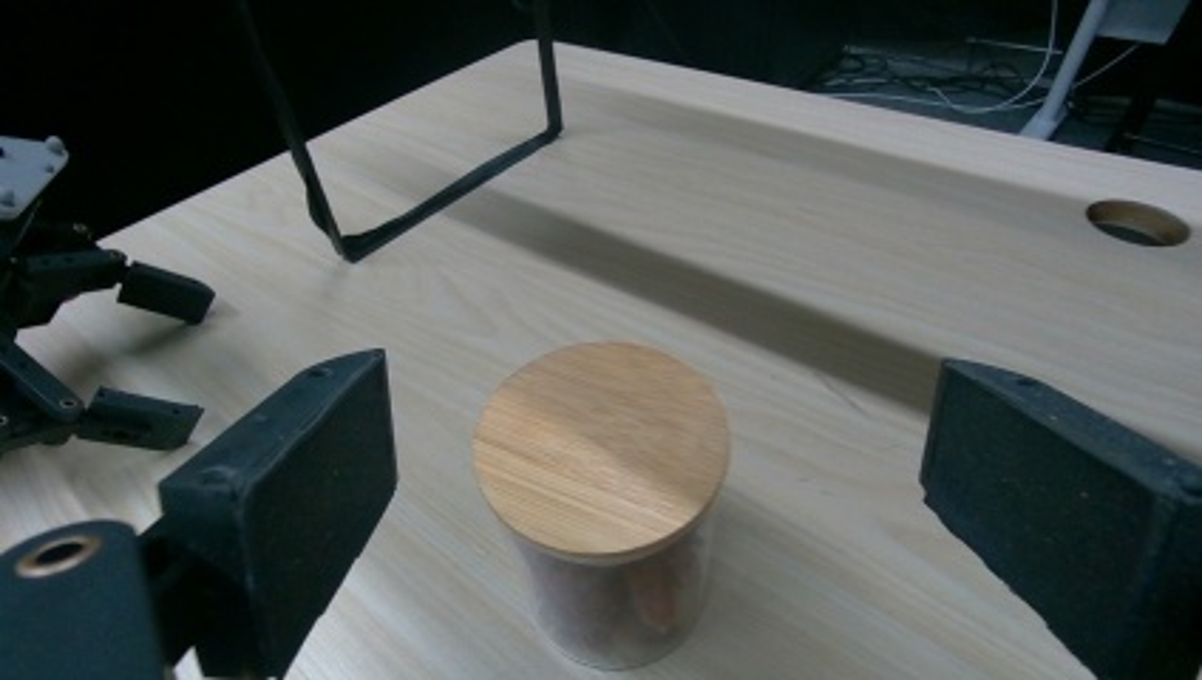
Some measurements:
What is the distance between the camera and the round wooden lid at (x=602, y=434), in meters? 0.160 meters
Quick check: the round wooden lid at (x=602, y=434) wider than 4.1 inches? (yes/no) no
